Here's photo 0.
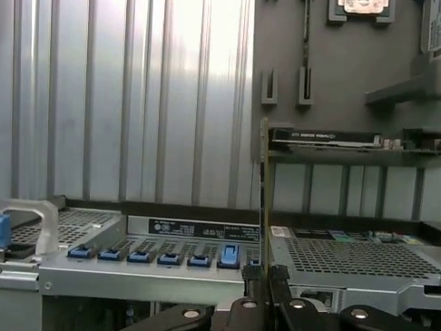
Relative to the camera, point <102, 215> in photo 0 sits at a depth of 14.4 inches.
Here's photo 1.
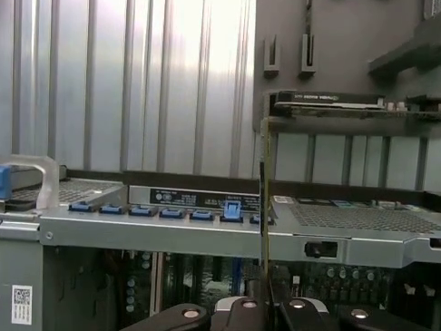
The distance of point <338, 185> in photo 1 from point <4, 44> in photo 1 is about 14.9 inches.
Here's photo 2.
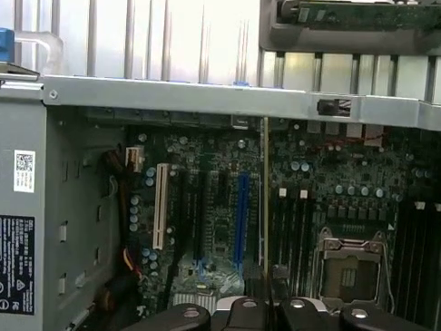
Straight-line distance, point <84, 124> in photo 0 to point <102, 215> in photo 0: 3.9 inches.
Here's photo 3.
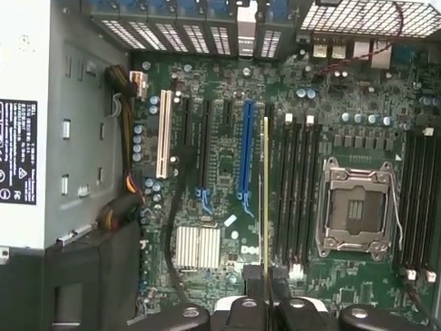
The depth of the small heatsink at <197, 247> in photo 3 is 14.4 inches.
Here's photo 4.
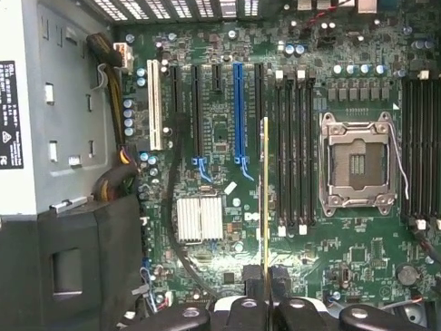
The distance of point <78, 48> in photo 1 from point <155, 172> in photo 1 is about 6.0 inches.
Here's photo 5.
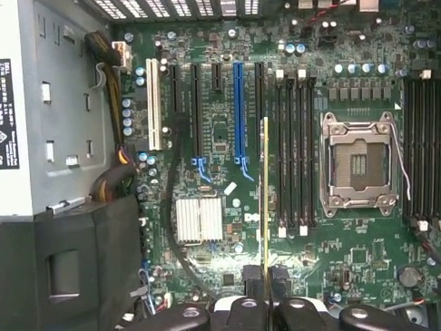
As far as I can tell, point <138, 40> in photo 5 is 13.9 inches from the camera.
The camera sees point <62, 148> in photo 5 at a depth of 10.2 inches.
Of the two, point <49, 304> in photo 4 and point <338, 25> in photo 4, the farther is point <338, 25> in photo 4.
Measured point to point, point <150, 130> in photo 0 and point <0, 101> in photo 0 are 6.4 inches apart.
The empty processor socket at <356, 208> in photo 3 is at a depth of 14.0 inches.
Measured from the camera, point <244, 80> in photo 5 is 13.7 inches away.
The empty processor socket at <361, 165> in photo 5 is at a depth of 13.5 inches.
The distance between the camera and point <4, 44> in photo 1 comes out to 15.2 inches.
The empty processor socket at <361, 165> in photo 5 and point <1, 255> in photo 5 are 11.8 inches apart.
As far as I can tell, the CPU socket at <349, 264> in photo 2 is 14.1 inches from the camera.
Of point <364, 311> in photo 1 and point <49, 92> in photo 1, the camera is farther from point <49, 92> in photo 1.
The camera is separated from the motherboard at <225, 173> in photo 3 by 14.4 inches.
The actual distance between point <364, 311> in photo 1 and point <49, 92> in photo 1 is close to 15.0 inches.
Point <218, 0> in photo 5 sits 11.8 inches from the camera.
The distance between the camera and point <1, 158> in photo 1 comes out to 10.0 inches.
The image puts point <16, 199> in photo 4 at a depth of 8.8 inches.
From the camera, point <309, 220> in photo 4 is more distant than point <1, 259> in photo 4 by 5.0 inches.
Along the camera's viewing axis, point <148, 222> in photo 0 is 14.6 inches out.
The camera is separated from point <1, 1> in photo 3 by 8.6 inches.
